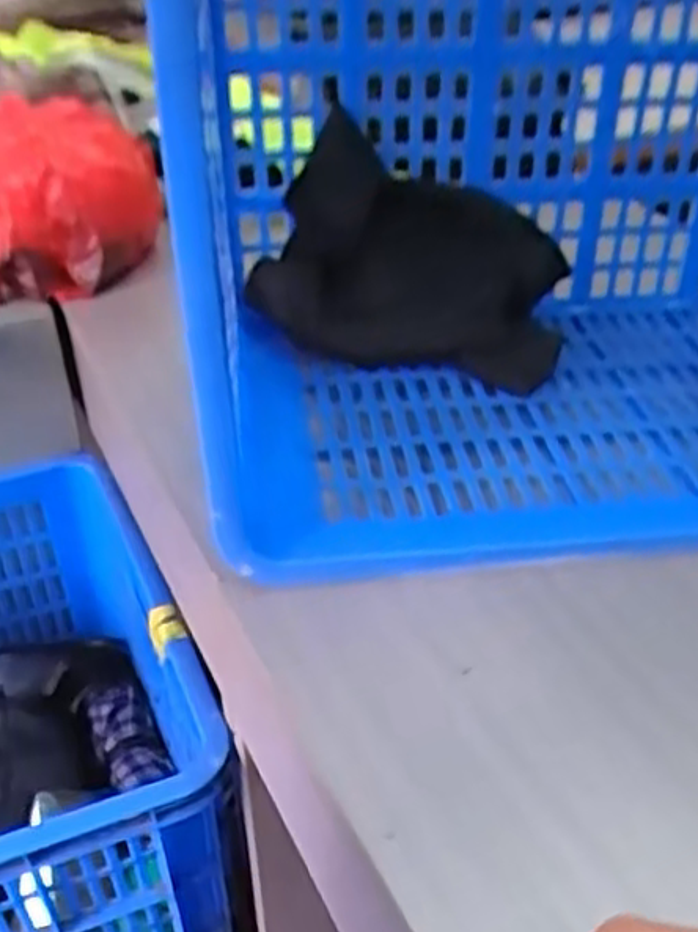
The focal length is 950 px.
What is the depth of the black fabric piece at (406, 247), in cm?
70.8
